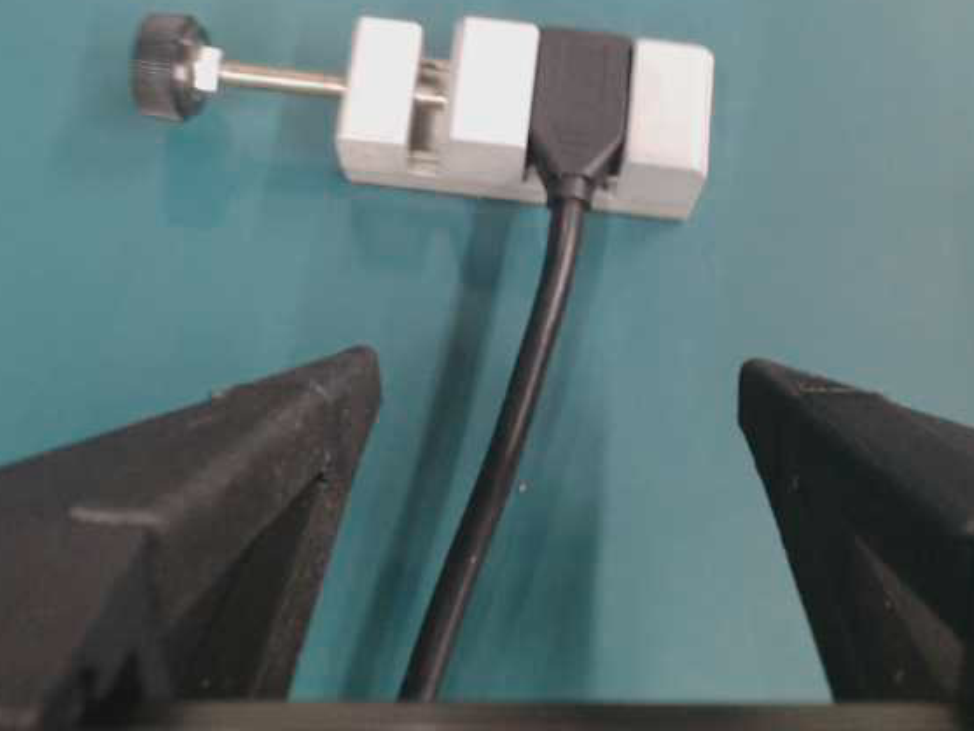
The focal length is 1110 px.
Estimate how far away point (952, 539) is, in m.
0.093
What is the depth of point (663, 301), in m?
0.211
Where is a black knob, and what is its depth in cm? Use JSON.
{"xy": [168, 41], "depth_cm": 19.4}
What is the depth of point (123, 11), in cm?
22.3
